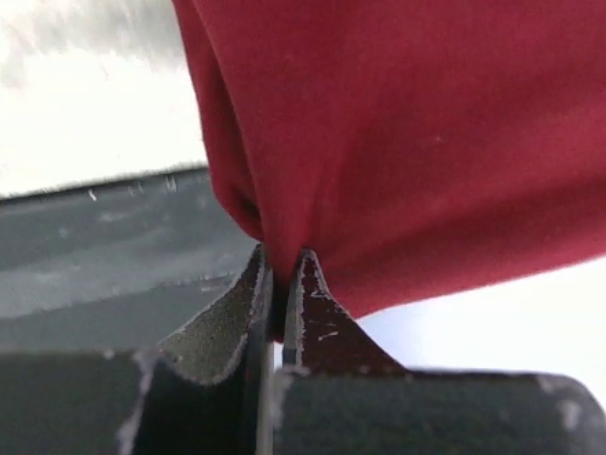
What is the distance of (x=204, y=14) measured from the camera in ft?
0.515

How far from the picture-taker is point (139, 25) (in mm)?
187

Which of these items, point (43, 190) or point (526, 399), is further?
point (43, 190)

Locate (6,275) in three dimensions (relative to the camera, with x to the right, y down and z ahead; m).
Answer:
(-0.135, 0.021, 0.248)

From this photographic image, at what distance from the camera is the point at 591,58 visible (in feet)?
0.612

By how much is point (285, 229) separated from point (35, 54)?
0.113 meters

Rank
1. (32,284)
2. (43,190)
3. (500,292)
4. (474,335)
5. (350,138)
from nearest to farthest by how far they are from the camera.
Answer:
(350,138) < (43,190) < (32,284) < (500,292) < (474,335)

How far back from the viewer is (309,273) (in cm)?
12.1

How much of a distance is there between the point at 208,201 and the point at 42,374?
22.0cm

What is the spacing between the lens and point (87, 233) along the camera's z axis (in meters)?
0.245

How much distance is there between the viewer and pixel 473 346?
17.10 inches

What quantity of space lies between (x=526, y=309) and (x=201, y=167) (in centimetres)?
29.3

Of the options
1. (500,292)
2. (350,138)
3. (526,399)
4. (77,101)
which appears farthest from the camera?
(500,292)

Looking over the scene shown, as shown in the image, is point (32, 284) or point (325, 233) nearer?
point (325, 233)

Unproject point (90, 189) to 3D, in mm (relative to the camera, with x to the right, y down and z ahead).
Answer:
(-91, -16, 230)

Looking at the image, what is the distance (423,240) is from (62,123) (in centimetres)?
14.2

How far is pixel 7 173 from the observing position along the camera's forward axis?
0.213 meters

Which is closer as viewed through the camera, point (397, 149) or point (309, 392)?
point (309, 392)

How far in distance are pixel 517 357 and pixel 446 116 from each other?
1.162ft

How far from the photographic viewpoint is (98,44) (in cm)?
18.8

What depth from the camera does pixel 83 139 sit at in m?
0.213

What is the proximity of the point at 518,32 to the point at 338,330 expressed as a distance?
0.142m

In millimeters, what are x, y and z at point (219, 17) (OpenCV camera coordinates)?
(-25, -63, 157)
